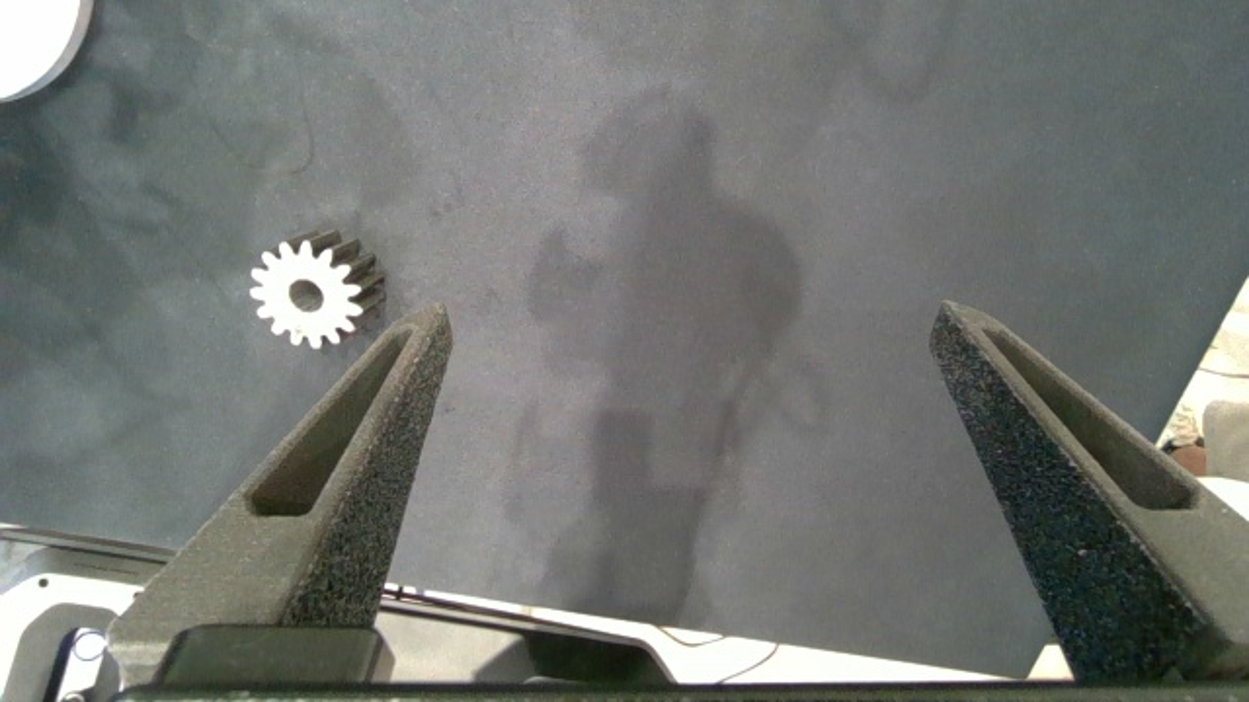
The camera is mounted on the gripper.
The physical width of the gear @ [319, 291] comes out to 5.6 cm.
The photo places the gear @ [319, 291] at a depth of 29.8 cm.
